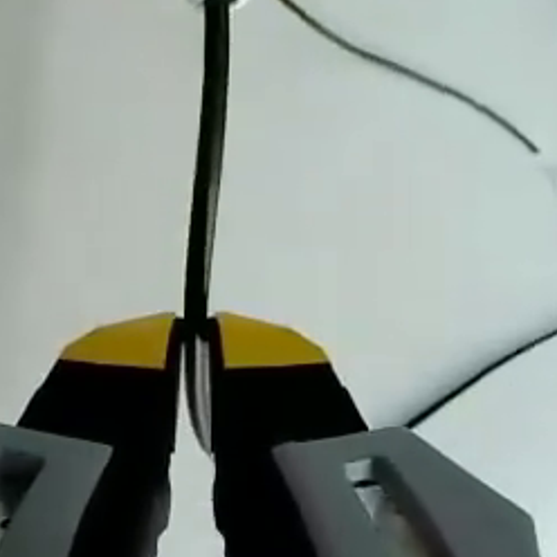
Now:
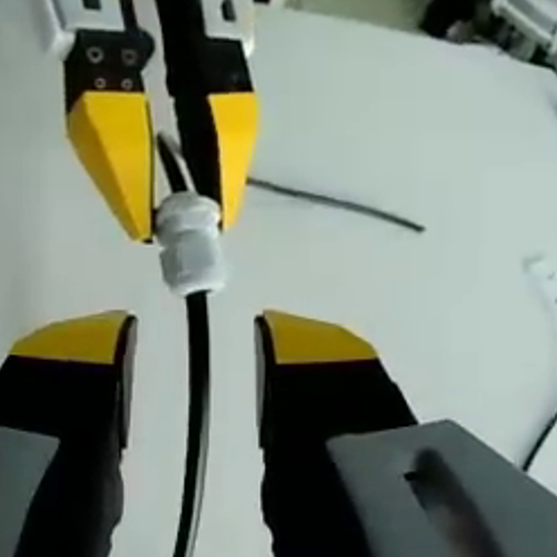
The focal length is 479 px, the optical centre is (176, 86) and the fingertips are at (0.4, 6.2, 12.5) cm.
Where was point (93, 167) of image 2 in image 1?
out of view
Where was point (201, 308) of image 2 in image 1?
[221, 20]
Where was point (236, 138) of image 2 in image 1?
out of view
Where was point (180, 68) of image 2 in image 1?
out of view
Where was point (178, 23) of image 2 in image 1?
out of view
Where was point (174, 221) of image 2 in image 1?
out of view
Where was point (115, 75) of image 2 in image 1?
out of view
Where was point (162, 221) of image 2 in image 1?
out of view
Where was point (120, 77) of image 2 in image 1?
out of view
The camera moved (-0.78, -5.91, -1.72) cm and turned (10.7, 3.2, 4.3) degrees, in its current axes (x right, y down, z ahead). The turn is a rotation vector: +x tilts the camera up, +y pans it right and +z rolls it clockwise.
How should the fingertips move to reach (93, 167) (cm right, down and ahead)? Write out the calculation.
Match in image 1: out of view, so can't triangulate
Depth by eye: about 14.7 cm
Right of the camera = (x - centre x) * depth / focal length = (93 - 176) * 14.7 / 479 = -2.5 cm
Down from the camera = (y - centre y) * depth / focal length = (167 - 86) * 14.7 / 479 = 2.5 cm
From the fingertips = (right, down, depth) - fingertips = (-2.5, 2.5, 14.7) - (0.4, 6.2, 12.5) = (-2.9, -3.7, 2.2) cm
Between the fingers? no
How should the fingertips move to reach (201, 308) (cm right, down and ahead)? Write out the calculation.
Match in image 1: (221, 20)
Lens distortion: too large to triangulate
Depth by eye: about 13.8 cm
Right of the camera: about 0.8 cm
Down from the camera: about 6.9 cm
From the fingertips = (right, down, depth) - fingertips = (0.8, 6.9, 13.8) - (0.4, 6.2, 12.5) = (0.4, 0.7, 1.3) cm
Between the fingers? maybe
